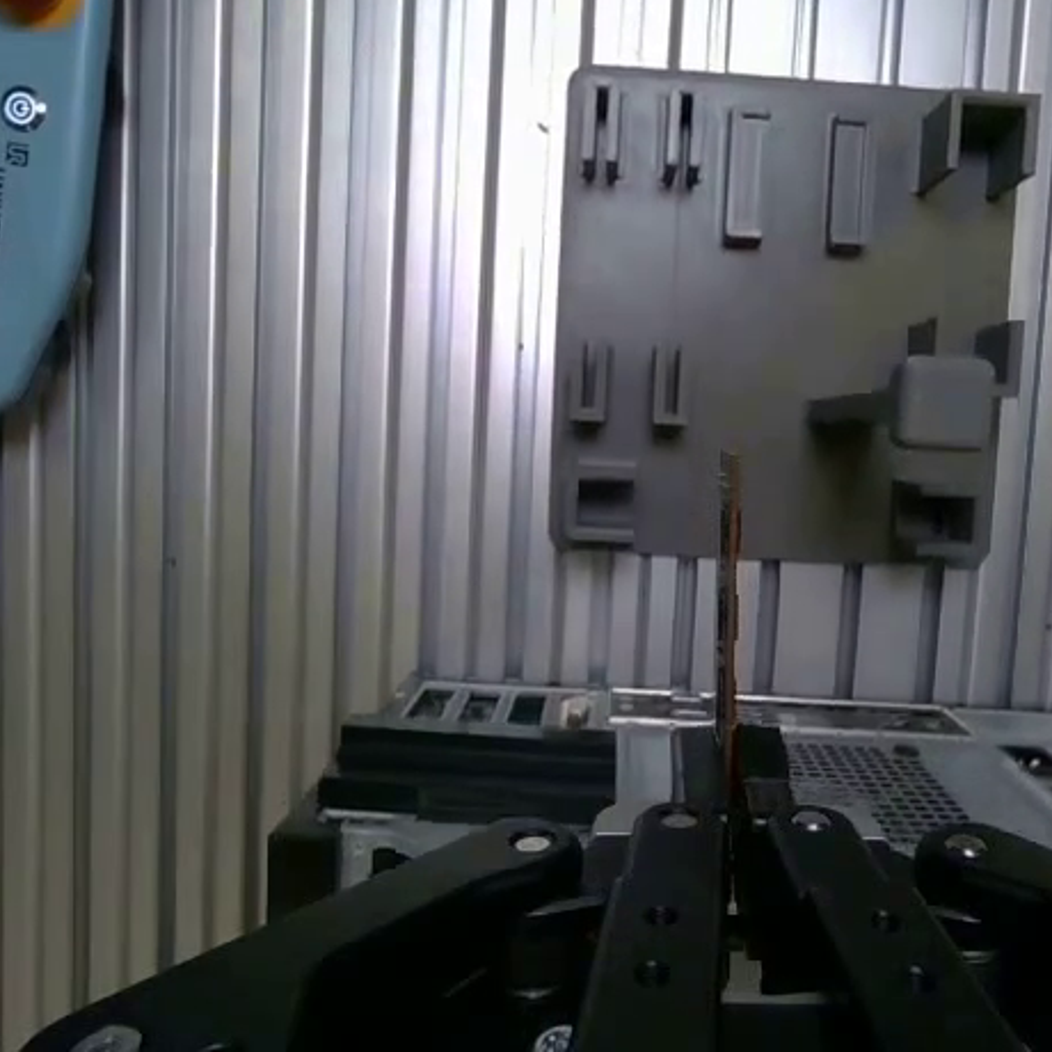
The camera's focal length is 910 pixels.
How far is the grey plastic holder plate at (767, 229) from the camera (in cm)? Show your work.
True size ≈ 21.3 cm
Edges: (778, 555), (804, 83)
Apparent size = sqrt((804 - 778)^2 + (555 - 83)^2) = 473 px
Distance = focal length * true size / apparent size = 910 * 21.3 / 473 = 41.0 cm
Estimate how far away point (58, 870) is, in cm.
42.4
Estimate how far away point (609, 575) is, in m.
0.424
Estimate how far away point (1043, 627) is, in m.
0.435
